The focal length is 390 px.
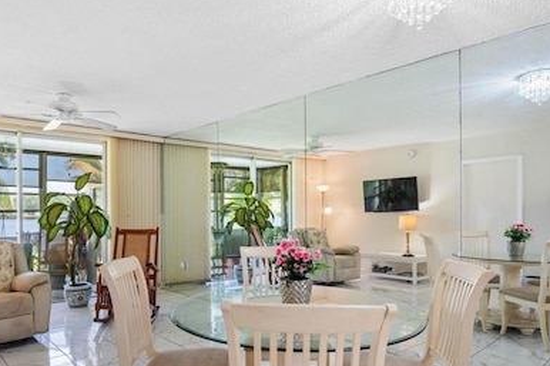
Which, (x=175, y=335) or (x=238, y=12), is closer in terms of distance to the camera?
(x=238, y=12)

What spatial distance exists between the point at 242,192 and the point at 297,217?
109cm

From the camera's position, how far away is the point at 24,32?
96.6 inches

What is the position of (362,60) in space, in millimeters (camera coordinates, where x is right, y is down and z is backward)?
(659, -960, -3406)

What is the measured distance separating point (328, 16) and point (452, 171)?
168 cm

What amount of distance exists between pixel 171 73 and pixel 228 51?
2.13 feet

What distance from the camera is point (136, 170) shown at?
578 cm

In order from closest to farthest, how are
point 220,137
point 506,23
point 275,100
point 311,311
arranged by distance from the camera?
point 311,311
point 506,23
point 275,100
point 220,137

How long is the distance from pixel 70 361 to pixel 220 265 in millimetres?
2861

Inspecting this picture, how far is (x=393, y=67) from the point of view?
3.62m

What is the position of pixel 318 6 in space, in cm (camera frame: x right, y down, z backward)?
(22, -102, -249)

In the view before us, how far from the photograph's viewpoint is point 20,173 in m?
4.63

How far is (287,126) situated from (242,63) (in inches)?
59.2

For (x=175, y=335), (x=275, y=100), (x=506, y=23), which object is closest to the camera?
(x=506, y=23)

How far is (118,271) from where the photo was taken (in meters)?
1.77

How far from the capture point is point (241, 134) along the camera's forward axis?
17.4ft

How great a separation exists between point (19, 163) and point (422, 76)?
4.69 meters

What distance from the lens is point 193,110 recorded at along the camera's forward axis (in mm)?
4648

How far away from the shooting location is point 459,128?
346 cm

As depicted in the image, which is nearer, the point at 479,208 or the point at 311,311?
the point at 311,311

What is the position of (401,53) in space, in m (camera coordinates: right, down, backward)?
(0.92, -0.97, -3.30)

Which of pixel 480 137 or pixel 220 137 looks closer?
pixel 480 137

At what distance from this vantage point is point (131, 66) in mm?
3166
